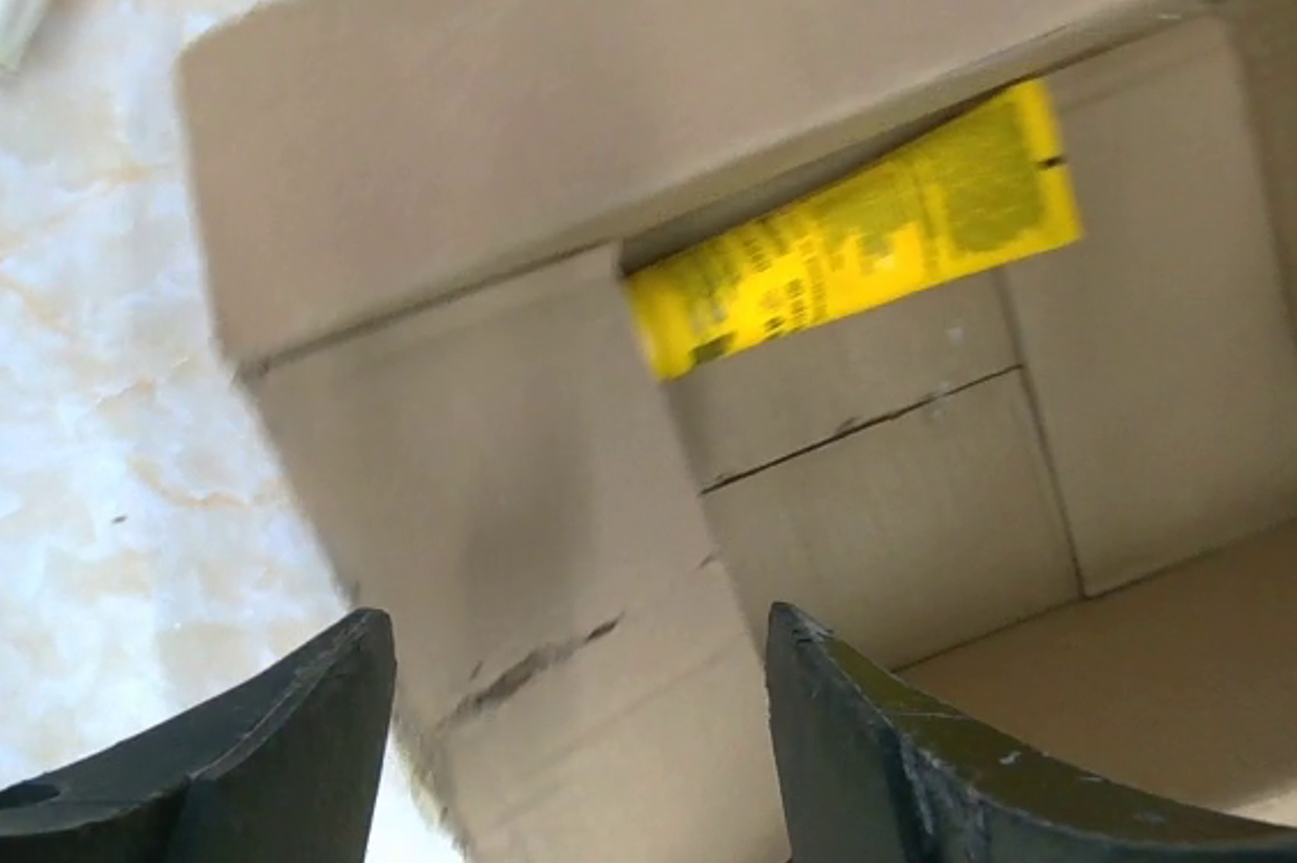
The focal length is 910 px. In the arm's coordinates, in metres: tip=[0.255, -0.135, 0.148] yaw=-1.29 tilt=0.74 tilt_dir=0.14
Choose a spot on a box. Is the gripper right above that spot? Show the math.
Box: pixel (991, 471)
Going straight down, the gripper lands at: (553, 580)
Gap right in the picture ≈ 0.149 m
Gap up in the picture ≈ 0.012 m
Picture right, in the arm's axes = (cos(yaw), sin(yaw)) = (cos(-1.29), sin(-1.29)) = (0.277, -0.961)
Picture up, in the arm's axes = (-sin(yaw), cos(yaw)) = (0.961, 0.277)
Move = gap right * picture right + gap up * picture up = 0.149 * (0.277, -0.961) + 0.012 * (0.961, 0.277) = (0.053, -0.140) m
Goal = tip + move = (0.255, -0.135) + (0.053, -0.140) = (0.308, -0.275) m
Distance to move = sqrt(0.053^2 + (-0.140)^2) = 0.150 m
Lined up (within 0.02 m)? 0.150 >= 0.02, so no
